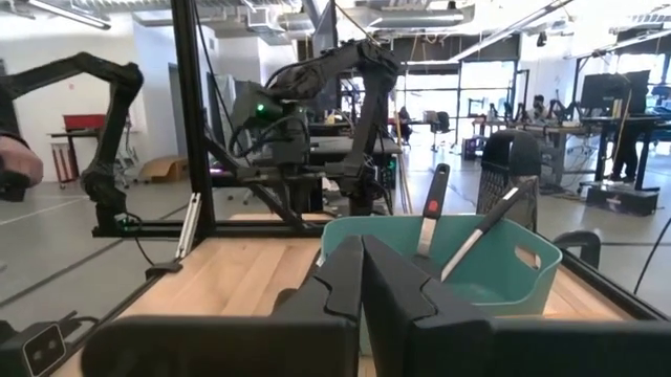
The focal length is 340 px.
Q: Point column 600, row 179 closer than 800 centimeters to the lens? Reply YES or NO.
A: YES
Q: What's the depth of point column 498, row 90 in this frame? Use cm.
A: roughly 483.8 centimeters
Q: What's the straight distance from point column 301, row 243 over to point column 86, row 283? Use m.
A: roughly 2.239 meters
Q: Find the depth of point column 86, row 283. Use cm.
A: roughly 224.7 centimeters
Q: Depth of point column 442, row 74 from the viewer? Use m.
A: roughly 4.868 meters
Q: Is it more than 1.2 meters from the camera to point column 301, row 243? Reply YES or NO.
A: NO
